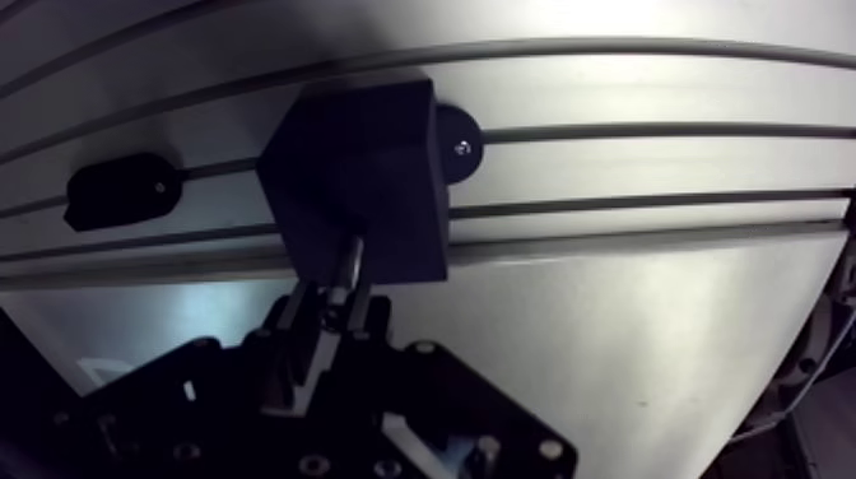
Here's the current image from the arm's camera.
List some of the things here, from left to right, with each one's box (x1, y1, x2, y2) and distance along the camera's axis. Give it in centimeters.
- black plastic part: [65, 153, 185, 232], 27.6 cm
- black plastic part: [256, 80, 448, 287], 19.6 cm
- black plastic part: [436, 104, 484, 185], 24.6 cm

